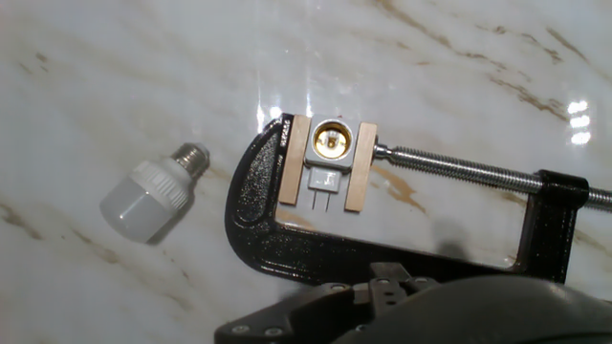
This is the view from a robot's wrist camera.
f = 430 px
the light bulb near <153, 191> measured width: 4.6cm.
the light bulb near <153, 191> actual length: 9.7cm.
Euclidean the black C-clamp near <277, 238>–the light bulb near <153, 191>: 10.7cm.
